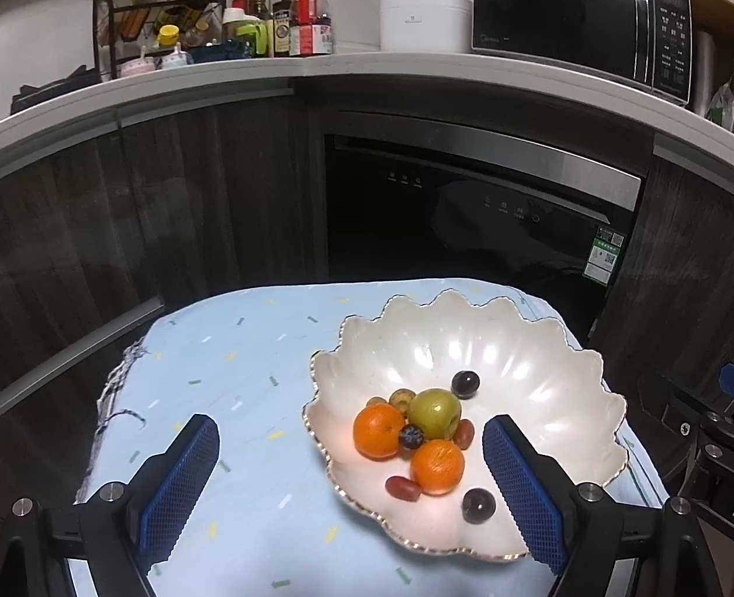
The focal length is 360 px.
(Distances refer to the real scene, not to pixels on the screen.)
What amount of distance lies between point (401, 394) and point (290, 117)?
1.953ft

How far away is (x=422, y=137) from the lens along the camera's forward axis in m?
0.547

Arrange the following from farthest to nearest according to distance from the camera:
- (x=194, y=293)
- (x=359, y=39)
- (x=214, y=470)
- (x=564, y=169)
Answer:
(x=359, y=39)
(x=194, y=293)
(x=564, y=169)
(x=214, y=470)

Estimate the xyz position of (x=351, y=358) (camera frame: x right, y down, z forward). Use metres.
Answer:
(-0.015, 0.058, 0.340)

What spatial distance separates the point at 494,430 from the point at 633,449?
313mm

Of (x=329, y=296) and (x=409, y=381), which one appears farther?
(x=329, y=296)

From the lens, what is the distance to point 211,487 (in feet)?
0.827

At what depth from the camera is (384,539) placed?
0.227 metres

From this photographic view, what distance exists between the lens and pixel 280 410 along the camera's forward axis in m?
0.330

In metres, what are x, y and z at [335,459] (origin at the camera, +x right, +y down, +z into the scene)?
(-0.022, 0.119, 0.243)

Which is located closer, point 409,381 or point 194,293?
point 409,381

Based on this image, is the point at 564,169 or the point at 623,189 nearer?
the point at 623,189

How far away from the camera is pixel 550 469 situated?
7.6 cm

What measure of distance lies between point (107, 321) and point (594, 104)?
0.798 m

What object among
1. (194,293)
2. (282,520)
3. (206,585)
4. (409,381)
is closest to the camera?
(206,585)

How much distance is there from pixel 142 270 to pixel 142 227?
0.076 meters

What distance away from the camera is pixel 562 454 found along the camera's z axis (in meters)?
0.267

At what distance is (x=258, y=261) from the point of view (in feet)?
2.411

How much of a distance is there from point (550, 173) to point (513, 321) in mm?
240

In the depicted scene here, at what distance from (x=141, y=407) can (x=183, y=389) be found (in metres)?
0.053

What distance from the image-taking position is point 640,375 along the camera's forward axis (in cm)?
45.0

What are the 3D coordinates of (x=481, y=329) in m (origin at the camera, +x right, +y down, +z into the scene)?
(0.127, 0.033, 0.377)

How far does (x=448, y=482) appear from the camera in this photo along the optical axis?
24.3cm
